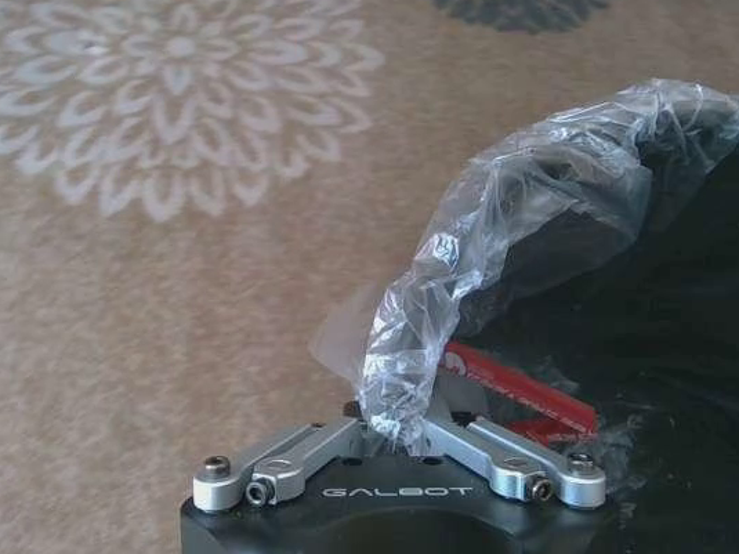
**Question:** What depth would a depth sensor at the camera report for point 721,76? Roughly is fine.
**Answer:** Its depth is about 72 centimetres.

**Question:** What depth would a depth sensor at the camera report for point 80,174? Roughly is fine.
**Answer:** Its depth is about 51 centimetres.

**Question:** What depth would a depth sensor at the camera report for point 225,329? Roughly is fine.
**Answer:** Its depth is about 47 centimetres.

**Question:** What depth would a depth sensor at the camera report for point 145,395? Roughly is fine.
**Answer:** Its depth is about 44 centimetres.

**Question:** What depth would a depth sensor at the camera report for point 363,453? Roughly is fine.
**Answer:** Its depth is about 16 centimetres.

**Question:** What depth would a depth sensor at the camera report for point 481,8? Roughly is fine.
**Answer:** Its depth is about 70 centimetres.

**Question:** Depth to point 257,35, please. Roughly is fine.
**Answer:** The camera is 62 centimetres from point 257,35.

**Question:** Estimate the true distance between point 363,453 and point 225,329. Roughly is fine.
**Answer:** Close to 34 centimetres.

